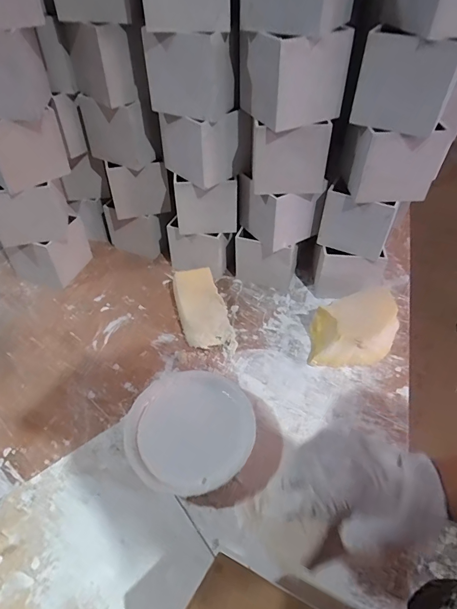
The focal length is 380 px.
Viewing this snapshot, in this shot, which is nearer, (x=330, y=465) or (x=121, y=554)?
(x=330, y=465)

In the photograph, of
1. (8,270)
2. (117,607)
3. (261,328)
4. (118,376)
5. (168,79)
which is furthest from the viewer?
(8,270)

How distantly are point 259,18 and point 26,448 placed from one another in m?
0.669

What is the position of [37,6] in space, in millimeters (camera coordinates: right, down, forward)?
(-268, -419, 533)

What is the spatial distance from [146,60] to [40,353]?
0.505 metres

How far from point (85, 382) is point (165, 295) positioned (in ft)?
0.765

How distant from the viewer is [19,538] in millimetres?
470

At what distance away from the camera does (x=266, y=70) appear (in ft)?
1.686

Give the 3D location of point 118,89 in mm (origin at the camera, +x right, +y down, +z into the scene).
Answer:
(-177, -347, 613)

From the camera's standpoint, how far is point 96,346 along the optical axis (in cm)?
67.5

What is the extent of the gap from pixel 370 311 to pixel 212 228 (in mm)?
324

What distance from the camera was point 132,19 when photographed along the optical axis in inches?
21.34

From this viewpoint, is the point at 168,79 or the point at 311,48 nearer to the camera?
the point at 311,48

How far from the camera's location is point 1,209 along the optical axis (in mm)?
664

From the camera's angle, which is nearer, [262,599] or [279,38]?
[262,599]

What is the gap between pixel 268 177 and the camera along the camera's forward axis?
1.998 ft

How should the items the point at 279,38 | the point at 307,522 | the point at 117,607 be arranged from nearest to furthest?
the point at 307,522 → the point at 117,607 → the point at 279,38

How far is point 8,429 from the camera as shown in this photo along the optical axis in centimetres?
57.0

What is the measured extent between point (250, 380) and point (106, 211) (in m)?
0.485

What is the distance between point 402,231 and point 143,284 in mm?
593

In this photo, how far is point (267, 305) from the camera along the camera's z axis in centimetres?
74.2

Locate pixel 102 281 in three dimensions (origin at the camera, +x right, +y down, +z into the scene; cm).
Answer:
(-26.3, -4.8, 79.4)

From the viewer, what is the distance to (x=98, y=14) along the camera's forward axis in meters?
0.554
